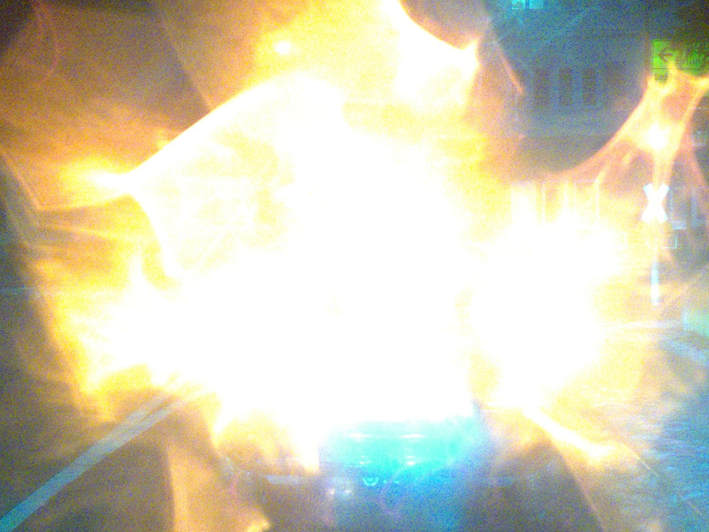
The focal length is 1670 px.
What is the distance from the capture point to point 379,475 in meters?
7.94

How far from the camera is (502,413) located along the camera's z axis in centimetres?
799

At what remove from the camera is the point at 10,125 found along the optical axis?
7065 cm

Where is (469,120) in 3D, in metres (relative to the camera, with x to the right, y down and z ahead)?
(3.70, -4.64, 53.63)

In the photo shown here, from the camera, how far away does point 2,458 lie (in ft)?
38.6

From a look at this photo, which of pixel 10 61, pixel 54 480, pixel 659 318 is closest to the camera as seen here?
pixel 54 480

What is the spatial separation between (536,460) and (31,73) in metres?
67.4

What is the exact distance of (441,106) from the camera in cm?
5374

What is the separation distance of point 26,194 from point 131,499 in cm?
4688

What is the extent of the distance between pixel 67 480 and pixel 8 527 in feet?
5.28

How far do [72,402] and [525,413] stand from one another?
750 centimetres

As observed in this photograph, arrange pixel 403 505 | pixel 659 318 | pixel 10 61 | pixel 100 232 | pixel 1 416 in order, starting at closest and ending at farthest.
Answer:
pixel 403 505 → pixel 1 416 → pixel 659 318 → pixel 100 232 → pixel 10 61

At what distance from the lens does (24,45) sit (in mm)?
73850

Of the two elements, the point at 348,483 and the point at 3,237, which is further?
the point at 3,237

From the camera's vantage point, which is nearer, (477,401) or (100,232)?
(477,401)

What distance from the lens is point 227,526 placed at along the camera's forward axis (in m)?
8.60

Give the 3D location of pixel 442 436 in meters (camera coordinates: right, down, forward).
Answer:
(0.42, 0.81, 7.99)

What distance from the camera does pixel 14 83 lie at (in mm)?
72392

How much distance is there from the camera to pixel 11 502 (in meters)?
9.41

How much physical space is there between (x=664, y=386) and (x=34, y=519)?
743 centimetres

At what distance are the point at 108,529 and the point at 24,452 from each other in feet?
10.3

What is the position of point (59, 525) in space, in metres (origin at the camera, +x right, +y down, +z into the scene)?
(-1.52, 1.33, 8.66)

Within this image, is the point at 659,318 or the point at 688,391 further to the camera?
the point at 659,318
